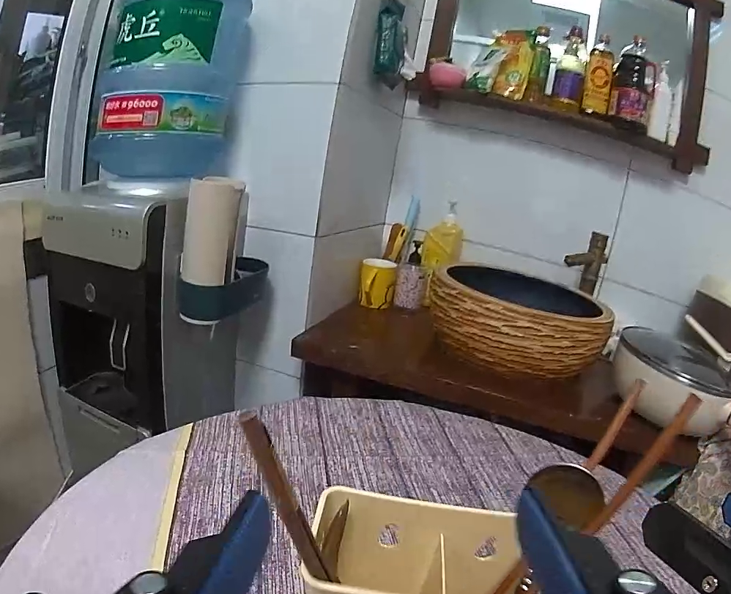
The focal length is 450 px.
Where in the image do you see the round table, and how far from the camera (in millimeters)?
(392, 442), 539 millimeters

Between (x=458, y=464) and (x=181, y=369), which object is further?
(x=181, y=369)

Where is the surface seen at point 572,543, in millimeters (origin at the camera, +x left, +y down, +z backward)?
(-46, 53, -81)

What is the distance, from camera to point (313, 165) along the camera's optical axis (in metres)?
0.814

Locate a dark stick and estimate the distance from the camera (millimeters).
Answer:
(283, 494), 156 millimeters

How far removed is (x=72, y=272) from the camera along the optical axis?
0.703m

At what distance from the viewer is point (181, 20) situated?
601 millimetres

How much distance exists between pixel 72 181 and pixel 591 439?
115.0 cm

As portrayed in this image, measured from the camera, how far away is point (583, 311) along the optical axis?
90.3 centimetres

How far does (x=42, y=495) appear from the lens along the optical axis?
77.0 centimetres

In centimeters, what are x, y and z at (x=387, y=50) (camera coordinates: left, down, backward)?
(-3.5, -50.9, -82.3)

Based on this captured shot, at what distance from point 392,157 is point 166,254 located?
66.5cm

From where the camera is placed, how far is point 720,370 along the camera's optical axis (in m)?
0.637

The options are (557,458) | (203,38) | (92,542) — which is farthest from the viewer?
(203,38)

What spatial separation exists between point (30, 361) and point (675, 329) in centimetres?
153.5

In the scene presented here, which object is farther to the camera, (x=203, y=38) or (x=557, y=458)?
(x=203, y=38)

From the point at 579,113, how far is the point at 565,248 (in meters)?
0.345

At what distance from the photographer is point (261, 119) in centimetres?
82.5

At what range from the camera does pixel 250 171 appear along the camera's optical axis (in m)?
0.858
